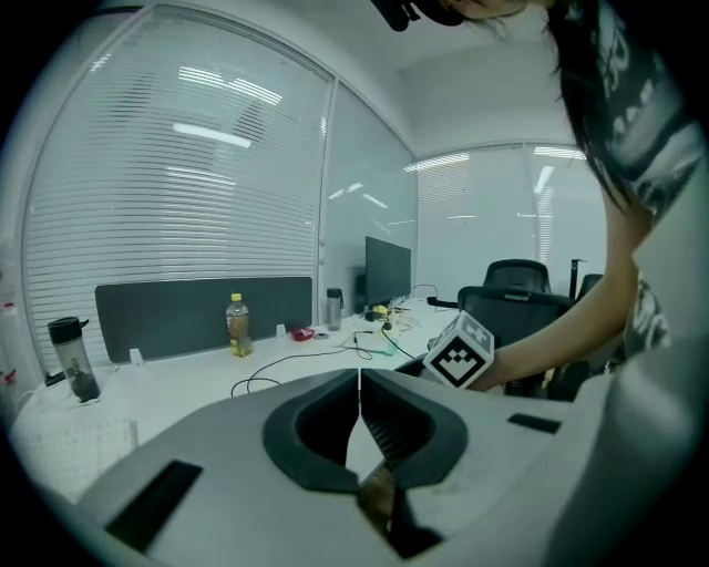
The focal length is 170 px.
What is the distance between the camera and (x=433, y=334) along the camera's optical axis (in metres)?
0.765

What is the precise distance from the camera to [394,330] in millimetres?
745

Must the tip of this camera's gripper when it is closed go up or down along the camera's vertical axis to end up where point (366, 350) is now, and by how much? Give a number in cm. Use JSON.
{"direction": "down", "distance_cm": 19.4}

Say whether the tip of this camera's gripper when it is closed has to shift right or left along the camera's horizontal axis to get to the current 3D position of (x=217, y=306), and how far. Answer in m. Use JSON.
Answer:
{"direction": "left", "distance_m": 0.481}

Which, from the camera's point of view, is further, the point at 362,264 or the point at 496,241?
the point at 496,241

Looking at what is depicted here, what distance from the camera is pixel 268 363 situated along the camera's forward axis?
1.512 ft

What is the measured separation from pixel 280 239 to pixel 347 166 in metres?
0.639

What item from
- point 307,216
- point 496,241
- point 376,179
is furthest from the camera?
point 496,241

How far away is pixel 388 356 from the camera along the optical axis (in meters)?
0.562

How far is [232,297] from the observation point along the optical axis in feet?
1.510

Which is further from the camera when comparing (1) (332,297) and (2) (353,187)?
(2) (353,187)

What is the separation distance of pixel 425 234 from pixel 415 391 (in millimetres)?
1865

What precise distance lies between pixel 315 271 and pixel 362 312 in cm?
45.5

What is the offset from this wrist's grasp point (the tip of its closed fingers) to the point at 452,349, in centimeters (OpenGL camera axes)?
(11.0, -2.7, -7.2)

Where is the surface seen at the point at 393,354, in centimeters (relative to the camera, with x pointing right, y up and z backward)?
(13.4, -25.7, -56.8)

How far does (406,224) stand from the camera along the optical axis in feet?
4.987

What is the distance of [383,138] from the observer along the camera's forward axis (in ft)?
3.851

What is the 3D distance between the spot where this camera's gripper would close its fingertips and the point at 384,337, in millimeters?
629

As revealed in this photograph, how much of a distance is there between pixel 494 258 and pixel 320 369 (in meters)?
1.673

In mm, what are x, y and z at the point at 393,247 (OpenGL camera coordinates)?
(248, 246, -1087)

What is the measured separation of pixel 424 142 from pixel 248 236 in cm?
216.3

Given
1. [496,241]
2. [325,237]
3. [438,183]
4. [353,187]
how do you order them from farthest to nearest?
1. [438,183]
2. [496,241]
3. [353,187]
4. [325,237]

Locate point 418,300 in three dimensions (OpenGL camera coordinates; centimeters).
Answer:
(60.8, -16.5, -158.8)

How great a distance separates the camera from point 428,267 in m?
1.702

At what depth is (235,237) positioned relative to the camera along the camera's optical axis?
524mm

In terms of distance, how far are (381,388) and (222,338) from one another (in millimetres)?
649

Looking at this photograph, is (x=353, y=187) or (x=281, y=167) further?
(x=353, y=187)
